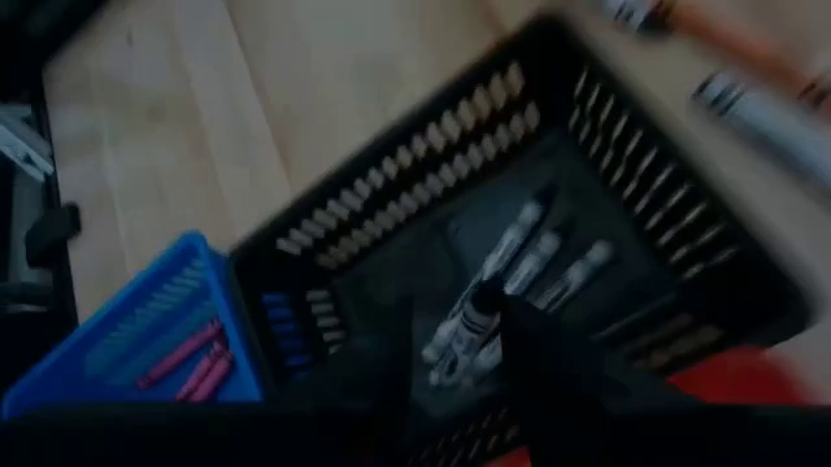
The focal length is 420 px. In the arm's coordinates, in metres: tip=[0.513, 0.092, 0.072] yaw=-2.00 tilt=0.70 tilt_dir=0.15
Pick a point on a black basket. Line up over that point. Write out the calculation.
Black basket: at (521, 260)
Going straight down, the gripper lands at: (519, 313)
Error right in the image ≈ 0.003 m
Error up in the image ≈ 0.021 m
Image right, in the arm's axes = (cos(yaw), sin(yaw)) = (cos(-2.00), sin(-2.00)) = (-0.416, -0.909)
Image up, in the arm's axes = (-sin(yaw), cos(yaw)) = (0.909, -0.416)
Move = error right * image right + error up * image up = 0.003 * (-0.416, -0.909) + 0.021 * (0.909, -0.416) = (0.018, -0.011) m
New position = tip + move = (0.513, 0.092) + (0.018, -0.011) = (0.531, 0.081) m
Length of the move = sqrt(0.018^2 + (-0.011)^2) = 0.021 m
Lined up already (within 0.02 m)? 0.021 >= 0.02, so no
